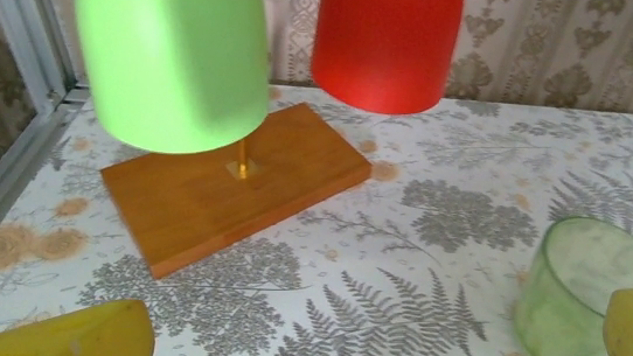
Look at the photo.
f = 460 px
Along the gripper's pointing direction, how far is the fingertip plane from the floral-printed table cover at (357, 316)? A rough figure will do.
182 millimeters

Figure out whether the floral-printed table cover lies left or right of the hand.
left

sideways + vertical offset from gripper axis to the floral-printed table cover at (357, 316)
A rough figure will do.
10 millimeters left, 188 millimeters down

